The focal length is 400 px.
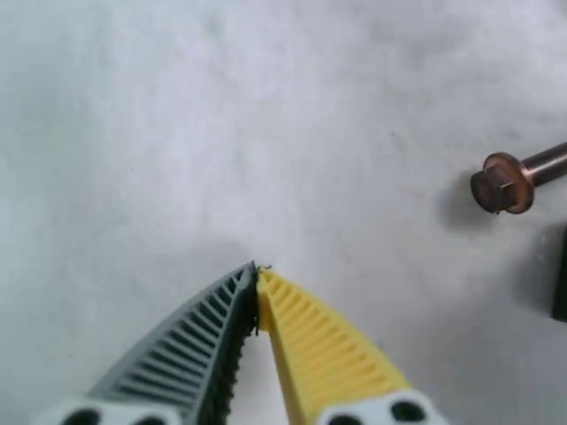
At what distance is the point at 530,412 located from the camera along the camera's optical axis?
124 millimetres

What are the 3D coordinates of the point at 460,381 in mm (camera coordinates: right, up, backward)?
(57, -54, -126)

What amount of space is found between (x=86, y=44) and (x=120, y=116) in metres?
0.03

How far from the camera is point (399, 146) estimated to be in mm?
132

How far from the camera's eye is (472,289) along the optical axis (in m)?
0.13

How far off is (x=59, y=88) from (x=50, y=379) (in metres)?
0.10

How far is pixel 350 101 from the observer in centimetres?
13.4

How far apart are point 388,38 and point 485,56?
0.03 m

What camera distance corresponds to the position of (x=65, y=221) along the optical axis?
0.441 feet

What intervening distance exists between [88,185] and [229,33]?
0.231ft

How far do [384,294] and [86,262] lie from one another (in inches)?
3.86

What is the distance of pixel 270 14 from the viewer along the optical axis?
0.14 m

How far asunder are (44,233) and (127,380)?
7.6 centimetres

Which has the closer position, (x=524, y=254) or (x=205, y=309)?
(x=205, y=309)

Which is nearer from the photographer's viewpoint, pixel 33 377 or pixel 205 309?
pixel 205 309

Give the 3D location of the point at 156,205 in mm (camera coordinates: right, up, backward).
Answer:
(-40, 1, -134)

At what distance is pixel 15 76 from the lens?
0.14 meters

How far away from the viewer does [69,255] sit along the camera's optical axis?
0.13m

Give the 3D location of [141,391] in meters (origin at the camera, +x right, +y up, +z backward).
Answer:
(-0.026, -0.036, -0.078)

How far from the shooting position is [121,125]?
0.14m
